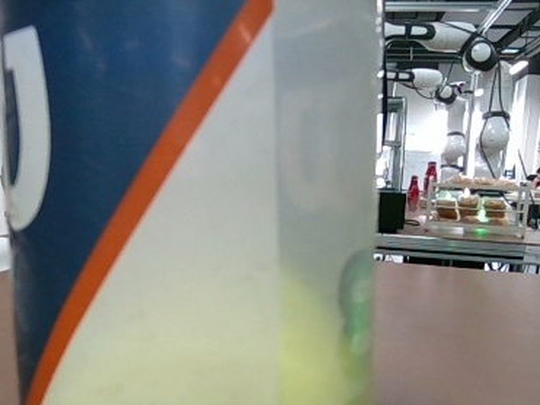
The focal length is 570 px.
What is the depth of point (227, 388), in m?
0.087
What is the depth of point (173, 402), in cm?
8.6
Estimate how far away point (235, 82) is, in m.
0.080
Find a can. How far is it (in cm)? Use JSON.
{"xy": [191, 60], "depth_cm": 7.9}
